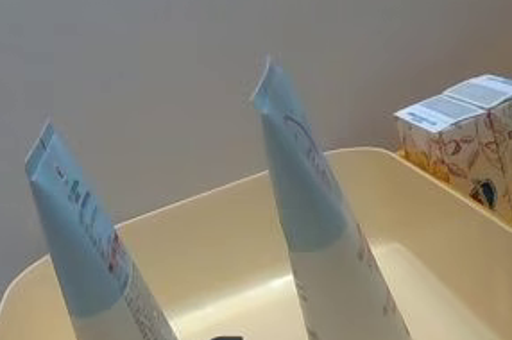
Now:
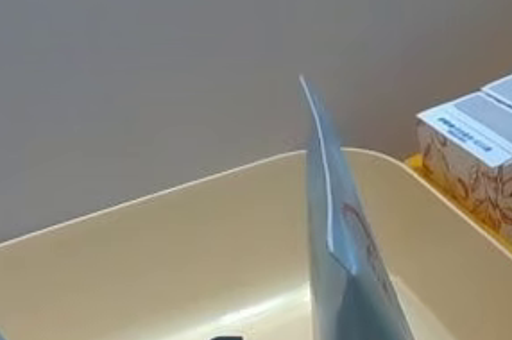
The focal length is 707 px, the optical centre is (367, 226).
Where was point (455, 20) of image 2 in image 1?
[429, 50]
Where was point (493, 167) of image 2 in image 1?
[435, 133]
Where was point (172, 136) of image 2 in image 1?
[228, 145]
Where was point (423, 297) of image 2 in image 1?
[414, 251]
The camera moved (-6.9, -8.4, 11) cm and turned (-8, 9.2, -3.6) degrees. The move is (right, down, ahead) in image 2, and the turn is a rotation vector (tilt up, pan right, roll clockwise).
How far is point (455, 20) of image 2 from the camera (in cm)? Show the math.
Same point in image 1: (429, 50)
Lens distortion: small
Corrected for the turn = (429, 50) rotated by (8, -9.2, 3.6) degrees = (330, -58)
Shift in x = 330 - 455 = -125 px
Pixels from centre = 330 - 367 = -37 px
Depth = (focal length * move right - pixels from centre * move ahead) / shift = (707 * (-6.9) - (-37) * 11) / (-125) = (-4878.3 - (-407)) / (-125) = -4471.3 / (-125) = 35.8 cm
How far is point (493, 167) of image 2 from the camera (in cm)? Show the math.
Same point in image 1: (435, 133)
Lens distortion: small
Corrected for the turn = (435, 133) rotated by (8, -9.2, 3.6) degrees = (330, 31)
Shift in x = 330 - 493 = -163 px
Pixels from centre = 330 - 367 = -37 px
Depth = (focal length * move right - pixels from centre * move ahead) / shift = (707 * (-6.9) - (-37) * 11) / (-163) = (-4878.3 - (-407)) / (-163) = -4471.3 / (-163) = 27.4 cm
